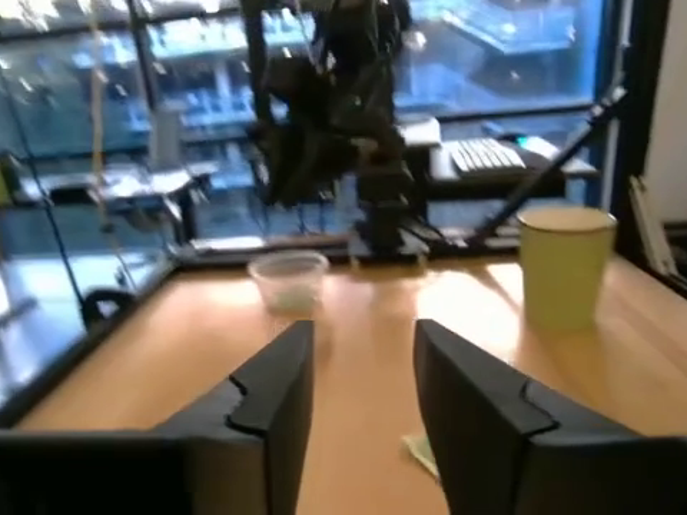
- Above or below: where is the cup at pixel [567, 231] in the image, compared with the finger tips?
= above
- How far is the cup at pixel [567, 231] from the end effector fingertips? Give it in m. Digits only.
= 0.428
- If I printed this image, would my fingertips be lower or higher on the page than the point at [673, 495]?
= higher
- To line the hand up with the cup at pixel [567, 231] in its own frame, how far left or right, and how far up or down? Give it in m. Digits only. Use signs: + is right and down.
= 0.233, 0.074
